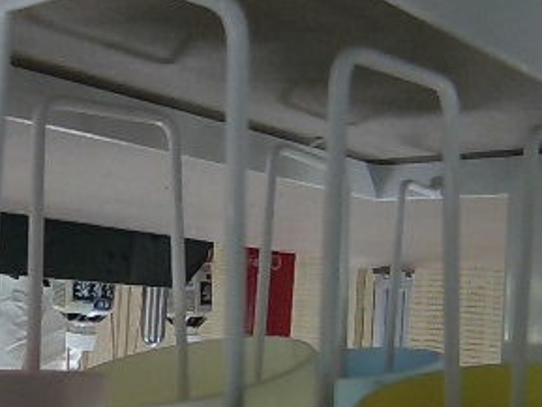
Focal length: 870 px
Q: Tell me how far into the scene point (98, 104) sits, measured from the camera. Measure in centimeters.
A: 24.7 cm
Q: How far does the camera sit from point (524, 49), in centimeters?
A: 15.5 cm
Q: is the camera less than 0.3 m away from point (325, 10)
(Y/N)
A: Y
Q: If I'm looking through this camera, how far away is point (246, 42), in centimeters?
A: 16.1 cm
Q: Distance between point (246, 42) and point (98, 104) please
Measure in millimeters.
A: 96 mm
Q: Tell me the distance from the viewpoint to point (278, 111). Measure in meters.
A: 0.271 m
